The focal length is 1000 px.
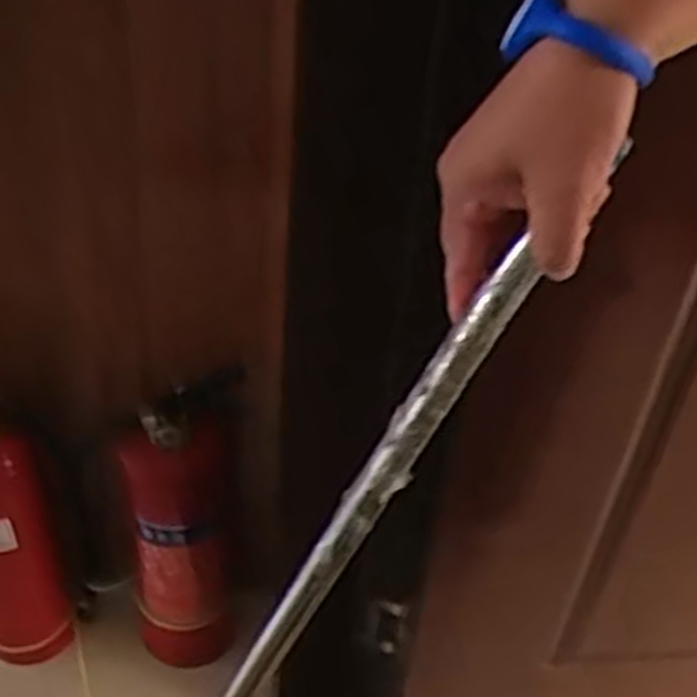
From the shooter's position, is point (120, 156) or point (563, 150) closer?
point (563, 150)

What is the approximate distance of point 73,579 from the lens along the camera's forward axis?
1.248m

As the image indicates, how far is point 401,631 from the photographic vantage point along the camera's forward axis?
3.668ft

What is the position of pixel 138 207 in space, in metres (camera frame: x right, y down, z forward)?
(-0.257, -0.171, 1.231)

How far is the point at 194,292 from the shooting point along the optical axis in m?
1.462

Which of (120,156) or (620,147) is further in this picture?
(120,156)

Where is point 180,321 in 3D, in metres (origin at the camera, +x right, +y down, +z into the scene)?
(-0.253, -0.040, 1.503)

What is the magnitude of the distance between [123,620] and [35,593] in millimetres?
156

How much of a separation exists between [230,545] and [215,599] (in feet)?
0.318

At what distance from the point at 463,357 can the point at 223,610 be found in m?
0.899

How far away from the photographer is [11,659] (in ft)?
4.244

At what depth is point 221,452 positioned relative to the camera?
1130 mm

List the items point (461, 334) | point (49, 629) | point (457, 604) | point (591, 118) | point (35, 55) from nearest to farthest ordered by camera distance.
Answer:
point (591, 118) < point (461, 334) < point (35, 55) < point (457, 604) < point (49, 629)

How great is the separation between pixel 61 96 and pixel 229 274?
523 mm

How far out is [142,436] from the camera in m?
1.129

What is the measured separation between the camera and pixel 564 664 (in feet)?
3.691

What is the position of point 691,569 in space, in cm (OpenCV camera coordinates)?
(32.4, 20.9, 93.4)

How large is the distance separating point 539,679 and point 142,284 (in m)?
0.740

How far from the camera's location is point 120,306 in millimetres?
1417

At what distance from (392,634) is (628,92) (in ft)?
2.699

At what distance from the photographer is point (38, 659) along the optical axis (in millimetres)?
1306

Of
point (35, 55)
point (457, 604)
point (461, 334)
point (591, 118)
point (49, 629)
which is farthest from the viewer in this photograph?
point (49, 629)

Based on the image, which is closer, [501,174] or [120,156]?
[501,174]
